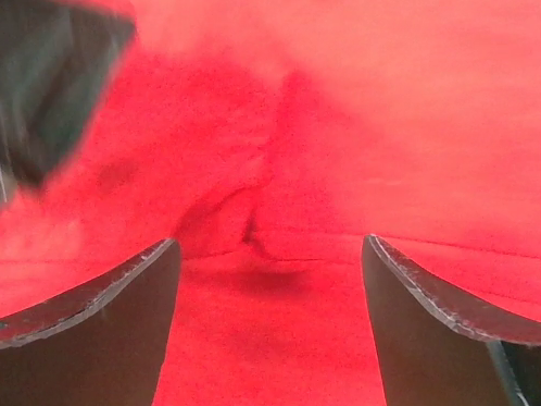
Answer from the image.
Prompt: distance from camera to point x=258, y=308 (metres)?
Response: Around 0.214 m.

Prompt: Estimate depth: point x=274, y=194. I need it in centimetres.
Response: 22.1 cm, roughly.

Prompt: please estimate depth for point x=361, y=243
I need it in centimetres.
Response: Approximately 21.5 cm.

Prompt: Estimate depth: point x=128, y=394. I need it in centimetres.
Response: Around 10.3 cm.

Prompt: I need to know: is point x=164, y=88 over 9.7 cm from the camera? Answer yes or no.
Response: Yes.

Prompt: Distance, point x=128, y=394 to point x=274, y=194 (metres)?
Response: Roughly 0.132 m in a straight line.

